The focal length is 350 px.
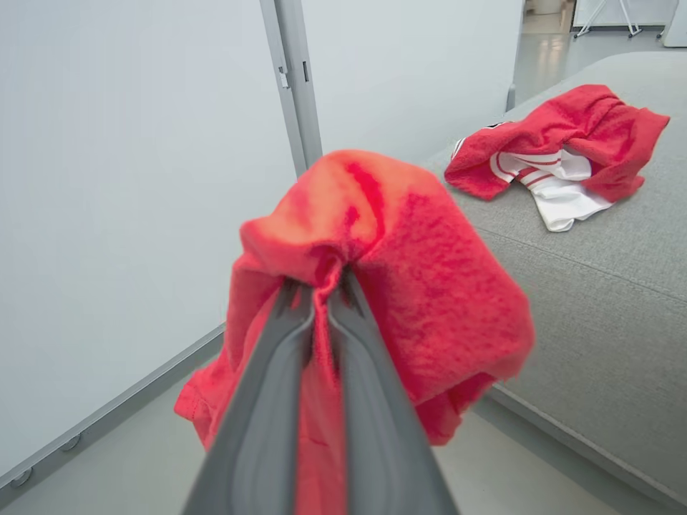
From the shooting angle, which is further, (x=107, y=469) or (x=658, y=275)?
(x=107, y=469)

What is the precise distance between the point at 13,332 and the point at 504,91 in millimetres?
1421

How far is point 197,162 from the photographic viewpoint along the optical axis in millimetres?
526

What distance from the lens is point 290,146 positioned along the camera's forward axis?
64.9 centimetres

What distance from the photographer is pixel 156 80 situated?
442 millimetres

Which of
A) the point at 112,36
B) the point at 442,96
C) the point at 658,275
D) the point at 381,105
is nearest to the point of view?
the point at 658,275

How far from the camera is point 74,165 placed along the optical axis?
405 mm

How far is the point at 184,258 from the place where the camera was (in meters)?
0.57

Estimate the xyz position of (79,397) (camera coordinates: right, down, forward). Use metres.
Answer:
(-0.416, 0.224, 0.514)

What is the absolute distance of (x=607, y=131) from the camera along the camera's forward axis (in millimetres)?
386

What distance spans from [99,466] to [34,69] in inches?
23.27

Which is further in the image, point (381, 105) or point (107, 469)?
point (381, 105)

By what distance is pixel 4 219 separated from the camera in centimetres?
36.9

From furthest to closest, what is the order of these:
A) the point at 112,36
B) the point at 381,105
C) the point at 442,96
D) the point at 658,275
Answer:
1. the point at 442,96
2. the point at 381,105
3. the point at 112,36
4. the point at 658,275

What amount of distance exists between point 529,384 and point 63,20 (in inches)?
27.20

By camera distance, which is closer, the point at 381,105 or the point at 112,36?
the point at 112,36

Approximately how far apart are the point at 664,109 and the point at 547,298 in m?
0.43

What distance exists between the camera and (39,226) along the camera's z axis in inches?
15.71

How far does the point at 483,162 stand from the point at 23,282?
60.1 centimetres

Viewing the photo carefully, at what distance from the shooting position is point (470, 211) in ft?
1.47

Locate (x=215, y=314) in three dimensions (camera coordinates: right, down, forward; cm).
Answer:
(-24.5, 11.0, 65.6)

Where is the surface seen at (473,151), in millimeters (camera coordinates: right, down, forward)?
(157, -129, 437)

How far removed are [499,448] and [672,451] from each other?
0.738 ft
